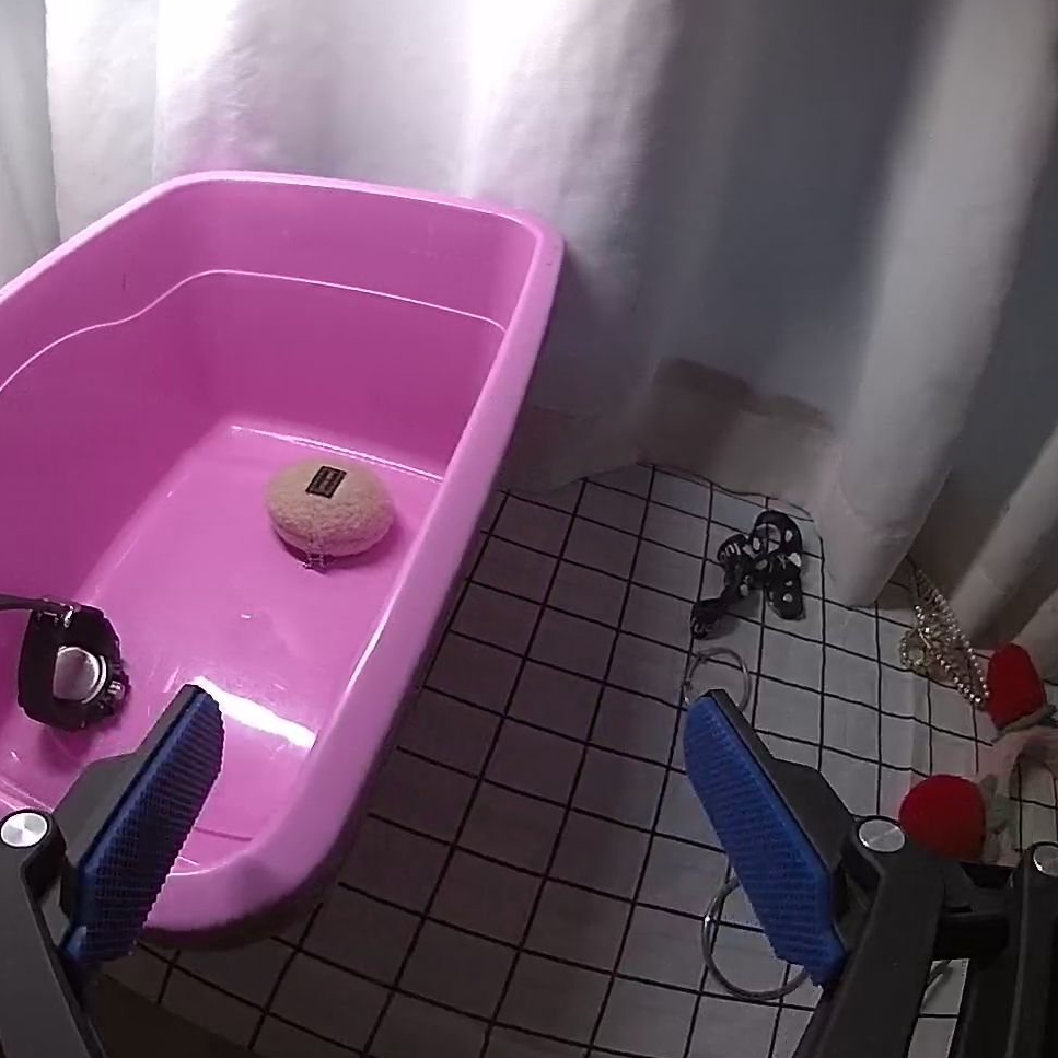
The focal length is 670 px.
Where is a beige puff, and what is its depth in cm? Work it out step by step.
Position in the image: (329, 500)
Edge pixels: (271, 524), (388, 491)
Apparent span = √((388 − 271)² + (524 − 491)²) = 122 px
Physical span ≈ 7.1 cm
Depth = focal length × physical span ÷ apparent span = 670 × 7.1 ÷ 122 = 39.0 cm
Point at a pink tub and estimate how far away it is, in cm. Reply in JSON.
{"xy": [499, 396], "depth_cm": 22.2}
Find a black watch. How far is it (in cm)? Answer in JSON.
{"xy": [67, 664], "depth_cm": 29.1}
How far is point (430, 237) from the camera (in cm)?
34.9
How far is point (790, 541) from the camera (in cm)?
43.2
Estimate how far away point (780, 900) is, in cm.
7.0
